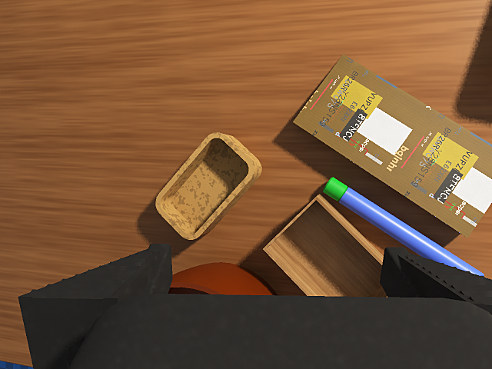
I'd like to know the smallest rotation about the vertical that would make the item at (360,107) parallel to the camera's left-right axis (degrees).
34°
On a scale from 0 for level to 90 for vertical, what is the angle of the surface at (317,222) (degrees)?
0°
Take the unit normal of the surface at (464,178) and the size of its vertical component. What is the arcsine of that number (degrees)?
74°
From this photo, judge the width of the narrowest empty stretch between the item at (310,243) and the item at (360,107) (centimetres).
3.1 cm
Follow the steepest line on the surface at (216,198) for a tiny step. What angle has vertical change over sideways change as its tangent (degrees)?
0°
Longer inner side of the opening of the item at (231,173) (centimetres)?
6.9 cm
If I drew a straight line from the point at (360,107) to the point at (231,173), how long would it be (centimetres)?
10.3 cm
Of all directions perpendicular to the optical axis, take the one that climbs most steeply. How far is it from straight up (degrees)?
75°
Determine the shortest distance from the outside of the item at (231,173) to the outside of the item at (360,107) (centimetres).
3.8 cm
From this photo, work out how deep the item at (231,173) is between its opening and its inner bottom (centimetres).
2.0 cm
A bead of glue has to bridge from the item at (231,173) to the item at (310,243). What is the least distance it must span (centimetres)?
3.9 cm
